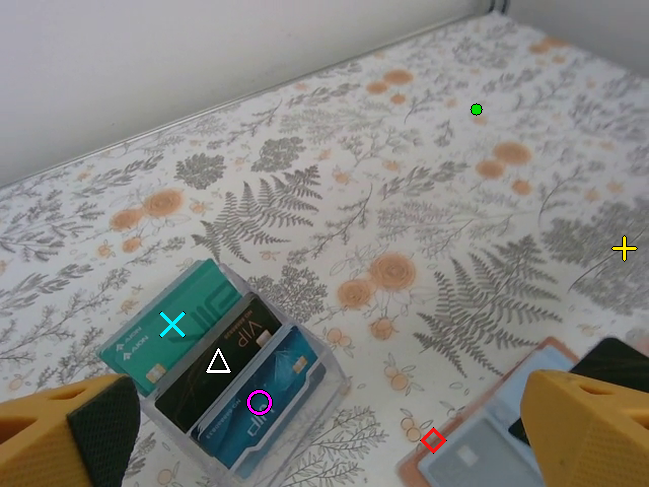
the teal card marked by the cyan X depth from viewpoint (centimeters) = 26.2
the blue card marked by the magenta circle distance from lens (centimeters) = 25.5
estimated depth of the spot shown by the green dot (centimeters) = 50.3
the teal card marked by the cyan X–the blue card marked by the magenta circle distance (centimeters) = 7.6
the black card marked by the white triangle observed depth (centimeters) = 25.8
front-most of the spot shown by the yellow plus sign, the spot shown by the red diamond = spot shown by the red diamond
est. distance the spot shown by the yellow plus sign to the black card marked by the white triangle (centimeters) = 36.4
